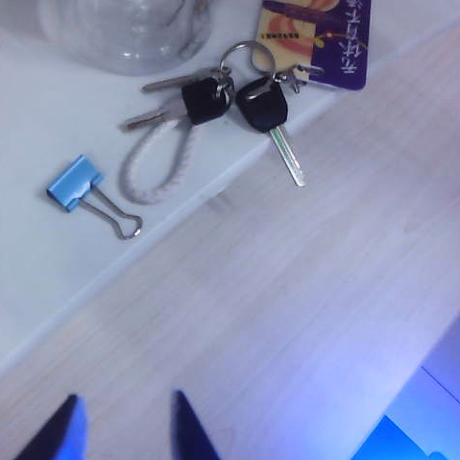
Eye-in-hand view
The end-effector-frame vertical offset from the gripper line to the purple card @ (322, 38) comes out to 5.2 cm up.
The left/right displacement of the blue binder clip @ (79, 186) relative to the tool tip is 3.8 cm left.
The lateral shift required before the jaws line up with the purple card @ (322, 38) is 9.8 cm right.
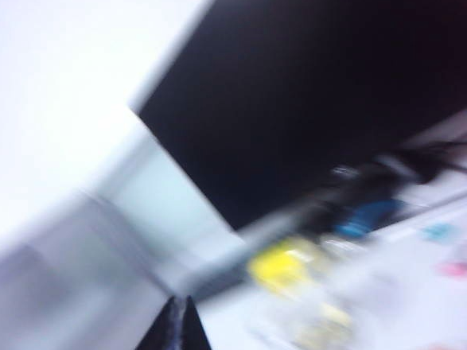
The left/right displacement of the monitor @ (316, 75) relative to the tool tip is 13.3 cm right.
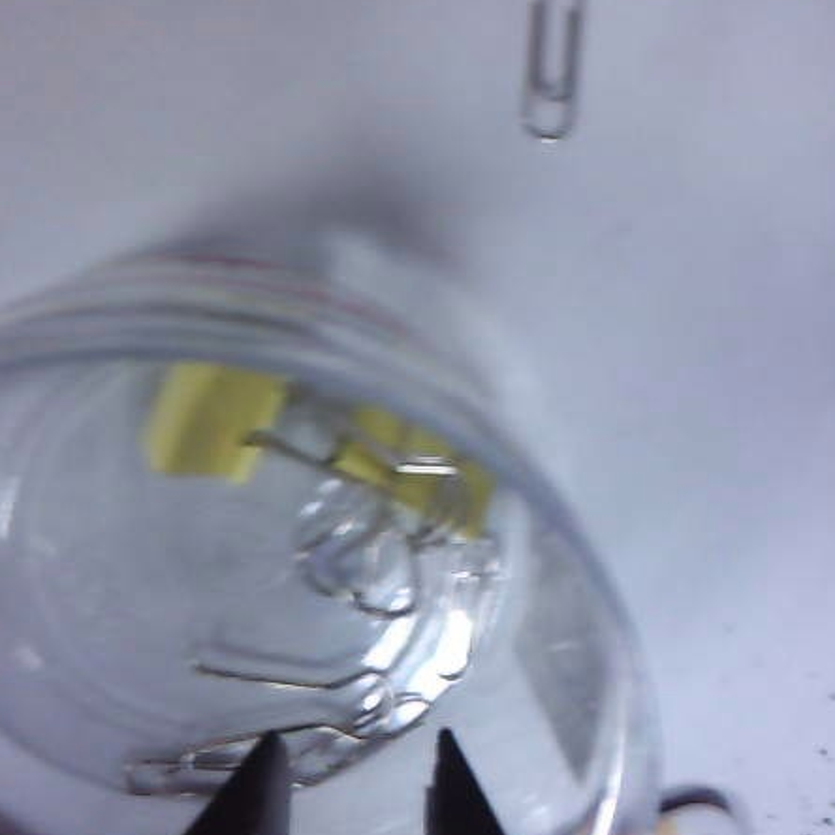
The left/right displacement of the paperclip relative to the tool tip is 2.3 cm right.
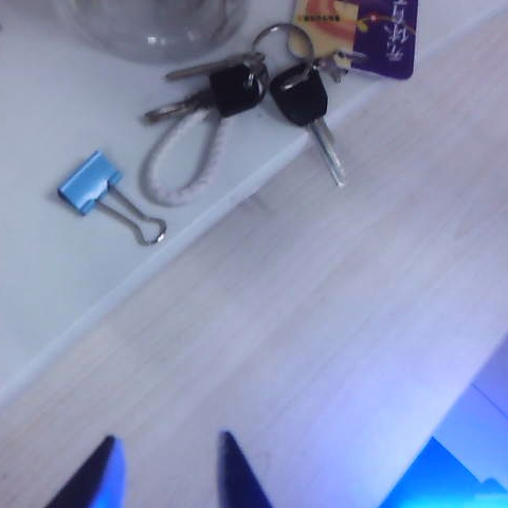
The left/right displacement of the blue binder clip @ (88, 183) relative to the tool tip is 4.9 cm left.
